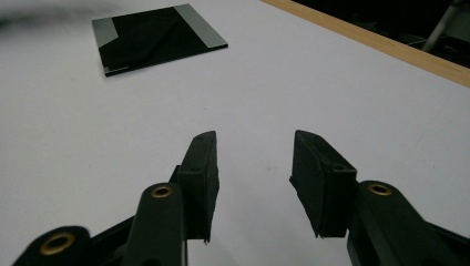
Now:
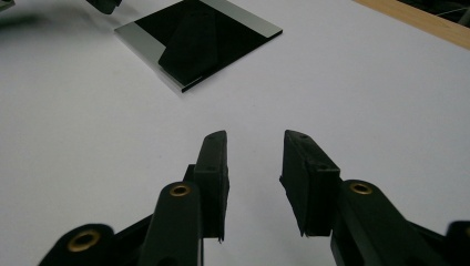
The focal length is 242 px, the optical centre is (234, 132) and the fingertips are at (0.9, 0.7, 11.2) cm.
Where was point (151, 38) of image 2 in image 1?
[116, 33]
